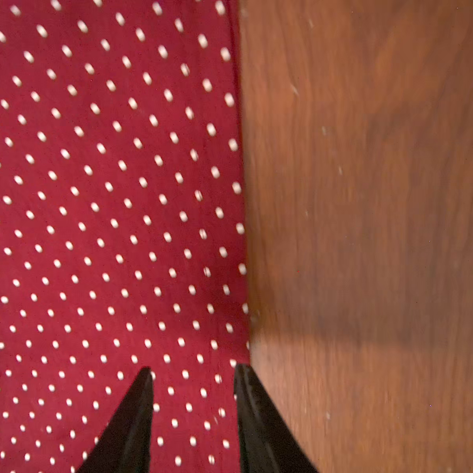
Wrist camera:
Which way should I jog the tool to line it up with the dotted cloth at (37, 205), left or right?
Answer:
left
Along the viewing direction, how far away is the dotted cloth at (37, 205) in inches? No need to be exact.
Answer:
5
